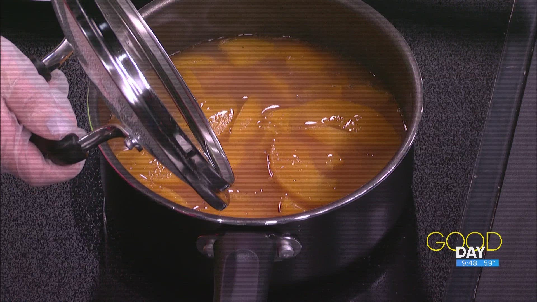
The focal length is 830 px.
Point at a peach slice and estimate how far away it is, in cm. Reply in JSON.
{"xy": [339, 119], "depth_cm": 45.1}
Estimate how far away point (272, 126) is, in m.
0.450
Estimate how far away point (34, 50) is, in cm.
49.8
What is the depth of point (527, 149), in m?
0.457
